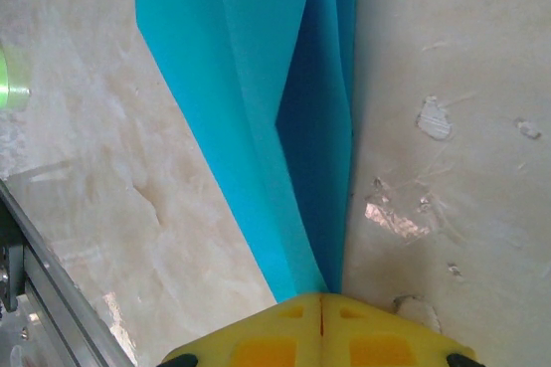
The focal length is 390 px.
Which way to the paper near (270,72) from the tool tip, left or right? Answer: left
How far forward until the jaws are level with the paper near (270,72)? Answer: about 16 millimetres
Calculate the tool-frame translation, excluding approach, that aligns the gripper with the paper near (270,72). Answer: left 11 millimetres; up 54 millimetres
